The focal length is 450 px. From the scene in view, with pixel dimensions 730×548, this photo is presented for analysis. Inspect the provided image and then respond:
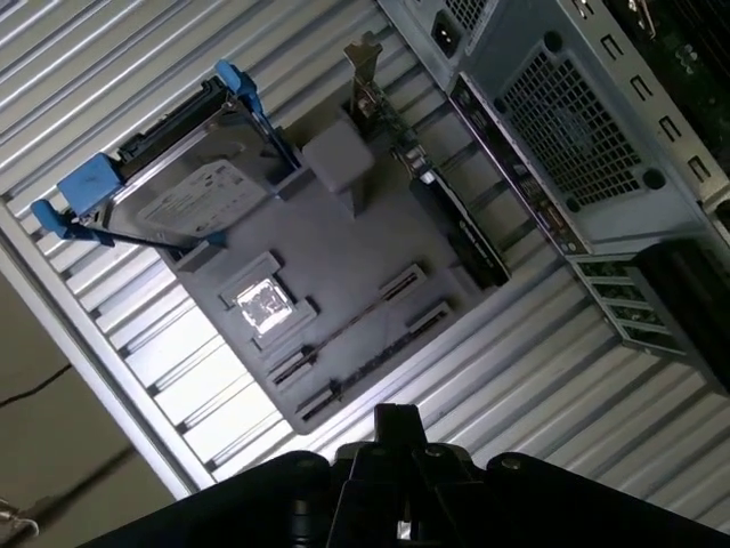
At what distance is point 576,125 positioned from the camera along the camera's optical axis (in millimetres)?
240

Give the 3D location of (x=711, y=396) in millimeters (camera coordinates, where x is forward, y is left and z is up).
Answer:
(371, -288, -98)

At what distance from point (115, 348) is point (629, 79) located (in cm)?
39.6

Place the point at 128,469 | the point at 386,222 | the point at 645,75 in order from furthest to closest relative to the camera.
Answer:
1. the point at 128,469
2. the point at 386,222
3. the point at 645,75

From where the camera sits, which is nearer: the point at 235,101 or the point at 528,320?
the point at 235,101

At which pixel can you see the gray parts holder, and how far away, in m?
(376, 240), 0.360 m

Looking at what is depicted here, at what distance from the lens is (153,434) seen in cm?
37.7

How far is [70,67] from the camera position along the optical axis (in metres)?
0.365

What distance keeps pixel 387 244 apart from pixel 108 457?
3.912 ft

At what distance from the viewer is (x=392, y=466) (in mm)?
107

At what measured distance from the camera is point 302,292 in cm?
36.2

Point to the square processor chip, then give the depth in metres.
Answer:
[264, 305], 0.351 metres

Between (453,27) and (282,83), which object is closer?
(453,27)

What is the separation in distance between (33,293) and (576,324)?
448 millimetres

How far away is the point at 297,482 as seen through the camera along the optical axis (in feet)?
0.330

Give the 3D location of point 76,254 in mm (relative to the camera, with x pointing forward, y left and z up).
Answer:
(368, 238, 20)

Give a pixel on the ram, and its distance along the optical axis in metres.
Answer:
(348, 329), 0.362 metres

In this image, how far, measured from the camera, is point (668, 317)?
0.783 feet

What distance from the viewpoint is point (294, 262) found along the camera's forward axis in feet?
1.185

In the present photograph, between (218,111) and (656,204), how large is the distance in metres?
0.221
